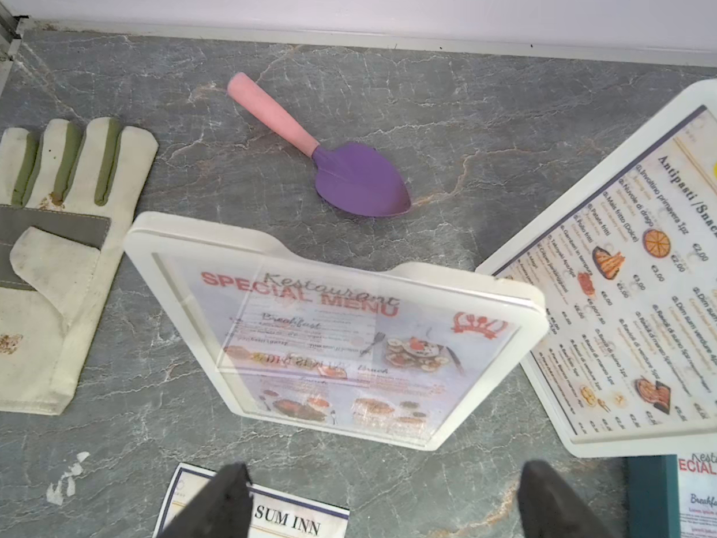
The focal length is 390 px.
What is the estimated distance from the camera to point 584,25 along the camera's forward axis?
0.450 metres

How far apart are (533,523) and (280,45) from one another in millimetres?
487

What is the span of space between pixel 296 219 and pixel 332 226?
3.6 centimetres

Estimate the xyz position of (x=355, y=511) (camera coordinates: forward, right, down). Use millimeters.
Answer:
(309, -2, 179)

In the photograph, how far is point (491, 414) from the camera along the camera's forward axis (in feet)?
1.091

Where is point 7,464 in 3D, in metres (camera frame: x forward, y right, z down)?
(0.319, -0.275, 0.144)

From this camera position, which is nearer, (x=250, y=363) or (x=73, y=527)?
(x=250, y=363)

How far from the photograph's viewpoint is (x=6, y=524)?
0.307 meters

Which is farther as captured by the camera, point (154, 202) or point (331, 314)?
point (154, 202)

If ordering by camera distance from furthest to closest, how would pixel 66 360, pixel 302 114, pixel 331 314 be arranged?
pixel 302 114, pixel 66 360, pixel 331 314

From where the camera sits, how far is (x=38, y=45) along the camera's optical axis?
17.49 inches

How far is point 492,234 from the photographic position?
0.382m

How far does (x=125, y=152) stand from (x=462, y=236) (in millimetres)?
342

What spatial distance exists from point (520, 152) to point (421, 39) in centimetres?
17.5

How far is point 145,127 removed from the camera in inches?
16.35

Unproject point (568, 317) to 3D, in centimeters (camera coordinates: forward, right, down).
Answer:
(27.8, 15.4, 3.3)

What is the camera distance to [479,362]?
0.182 meters

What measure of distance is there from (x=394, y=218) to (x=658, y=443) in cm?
26.4

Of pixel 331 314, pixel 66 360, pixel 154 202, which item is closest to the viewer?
pixel 331 314

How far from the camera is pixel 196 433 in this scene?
32.6cm

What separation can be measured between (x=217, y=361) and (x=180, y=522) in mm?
166

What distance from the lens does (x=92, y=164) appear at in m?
0.388

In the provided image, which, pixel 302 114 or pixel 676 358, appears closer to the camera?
pixel 676 358
